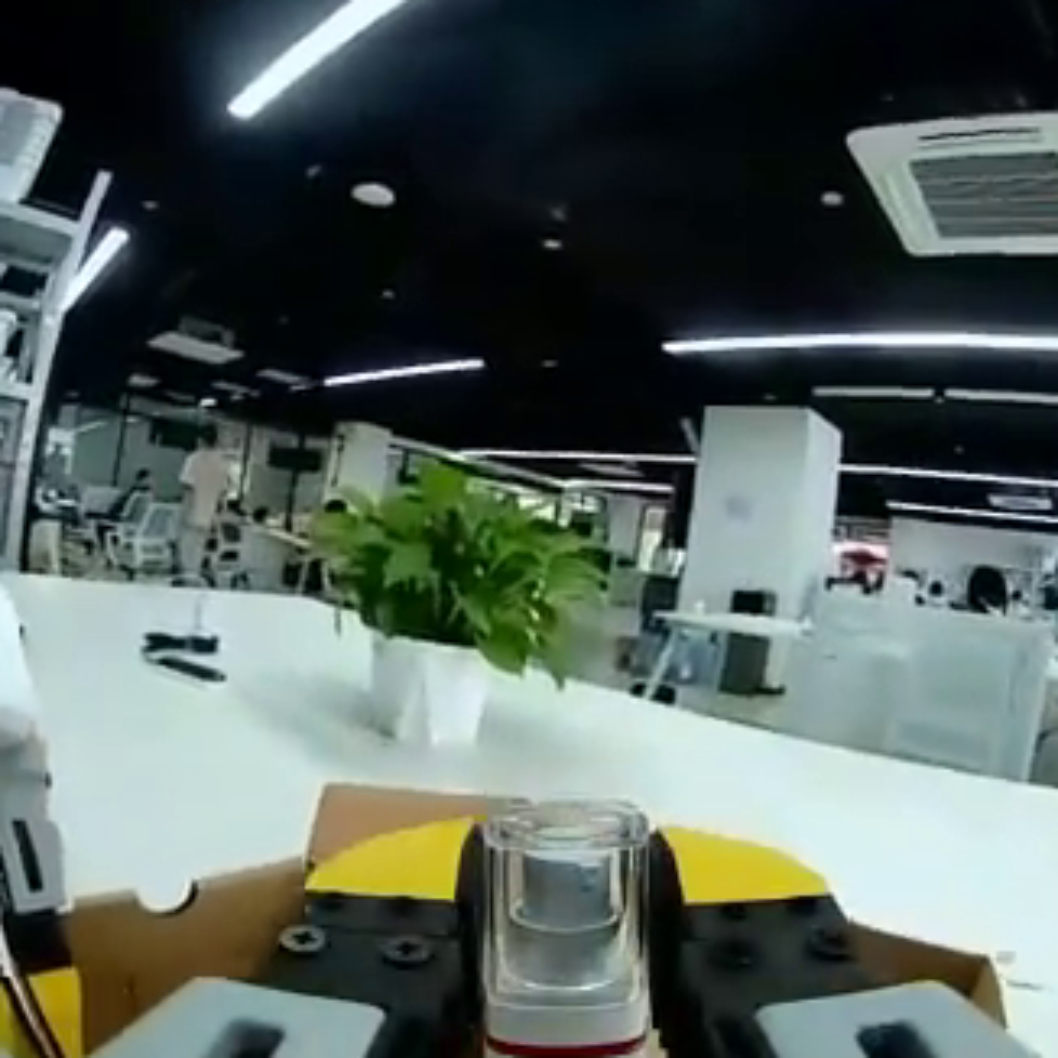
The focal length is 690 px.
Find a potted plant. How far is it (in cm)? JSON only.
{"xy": [462, 582], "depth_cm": 75.7}
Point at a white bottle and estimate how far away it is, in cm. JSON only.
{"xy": [563, 971], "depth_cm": 8.9}
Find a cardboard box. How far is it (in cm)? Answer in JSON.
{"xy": [137, 949], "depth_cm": 20.4}
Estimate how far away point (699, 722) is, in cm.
109.0
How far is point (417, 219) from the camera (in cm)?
344.7
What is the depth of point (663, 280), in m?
3.73
